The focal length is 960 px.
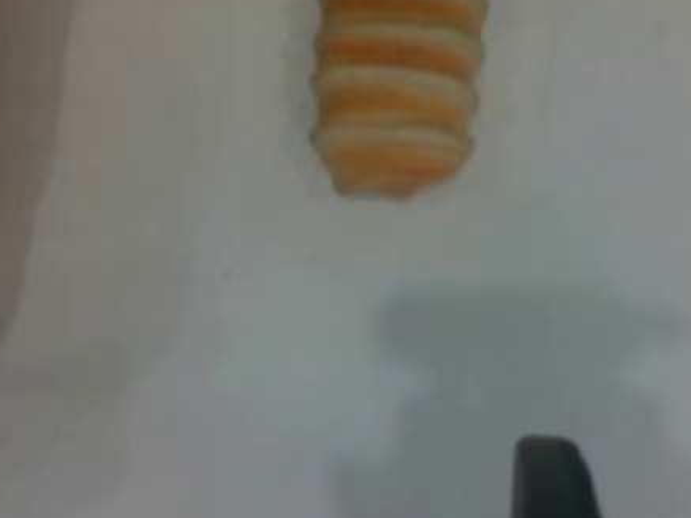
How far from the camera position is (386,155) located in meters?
0.347

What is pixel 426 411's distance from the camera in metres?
0.374

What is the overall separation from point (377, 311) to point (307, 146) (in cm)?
7.2

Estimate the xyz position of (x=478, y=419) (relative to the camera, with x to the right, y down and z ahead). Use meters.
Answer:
(0.052, 0.063, 0.374)

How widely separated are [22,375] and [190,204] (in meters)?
0.091

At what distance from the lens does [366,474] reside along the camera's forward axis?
0.371 m

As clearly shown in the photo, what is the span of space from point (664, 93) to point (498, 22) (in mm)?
73

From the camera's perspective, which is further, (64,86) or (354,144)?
(64,86)

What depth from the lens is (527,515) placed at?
0.340 ft

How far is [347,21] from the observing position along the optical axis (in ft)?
1.150

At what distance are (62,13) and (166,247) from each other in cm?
10.2

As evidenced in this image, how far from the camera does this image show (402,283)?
378 mm

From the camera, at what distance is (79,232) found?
1.243ft

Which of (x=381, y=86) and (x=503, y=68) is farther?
(x=503, y=68)

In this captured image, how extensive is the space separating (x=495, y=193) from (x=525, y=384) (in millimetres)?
77

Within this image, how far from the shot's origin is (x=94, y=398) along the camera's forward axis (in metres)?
0.373

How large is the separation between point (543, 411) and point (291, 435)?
0.098 m

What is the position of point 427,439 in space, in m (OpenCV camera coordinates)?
(0.032, 0.071, 0.373)

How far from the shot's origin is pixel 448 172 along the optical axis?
0.355 m

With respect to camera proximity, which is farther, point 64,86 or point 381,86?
point 64,86

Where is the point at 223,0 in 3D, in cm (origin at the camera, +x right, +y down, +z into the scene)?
(-4.8, -10.3, 38.8)
